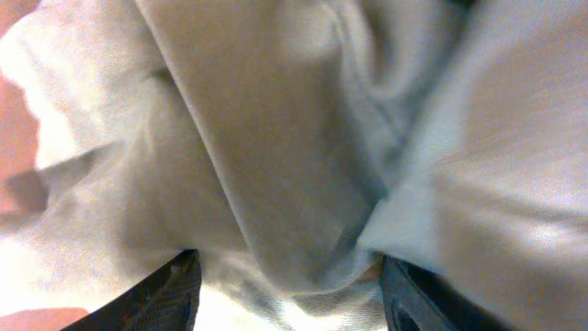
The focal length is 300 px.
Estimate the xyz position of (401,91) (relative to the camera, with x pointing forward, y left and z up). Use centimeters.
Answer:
(7.8, -2.9, 1.9)

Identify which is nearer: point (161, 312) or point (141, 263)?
point (161, 312)

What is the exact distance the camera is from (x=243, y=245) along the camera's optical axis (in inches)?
3.71

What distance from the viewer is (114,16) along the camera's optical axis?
9.0cm

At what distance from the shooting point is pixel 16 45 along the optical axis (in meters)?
0.098

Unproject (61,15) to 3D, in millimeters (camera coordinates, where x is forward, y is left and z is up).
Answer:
(94, 73, 47)

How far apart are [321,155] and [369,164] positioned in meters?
0.014

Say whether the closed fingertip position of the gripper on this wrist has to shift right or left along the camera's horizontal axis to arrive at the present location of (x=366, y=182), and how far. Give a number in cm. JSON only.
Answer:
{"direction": "right", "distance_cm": 2.2}

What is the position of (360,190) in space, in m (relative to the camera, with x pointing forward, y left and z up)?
(0.089, -0.021, -0.008)

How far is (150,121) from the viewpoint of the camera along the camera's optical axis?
9.3 centimetres

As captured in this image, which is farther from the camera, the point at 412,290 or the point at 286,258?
the point at 286,258

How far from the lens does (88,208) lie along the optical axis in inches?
3.94

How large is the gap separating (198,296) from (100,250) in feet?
0.123

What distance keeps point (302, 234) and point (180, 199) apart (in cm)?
3.9

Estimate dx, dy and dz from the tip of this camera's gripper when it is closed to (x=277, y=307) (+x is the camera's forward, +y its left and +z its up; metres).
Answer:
(0.003, 0.005, -0.012)

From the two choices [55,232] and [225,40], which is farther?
[55,232]

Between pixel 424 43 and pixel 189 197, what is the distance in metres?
0.079

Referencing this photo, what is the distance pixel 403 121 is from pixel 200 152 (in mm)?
61

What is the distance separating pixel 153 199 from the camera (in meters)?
0.092

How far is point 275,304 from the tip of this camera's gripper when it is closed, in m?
0.013

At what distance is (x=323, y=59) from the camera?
0.082 meters

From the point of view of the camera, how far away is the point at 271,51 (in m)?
0.083

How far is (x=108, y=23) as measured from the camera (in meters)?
0.091
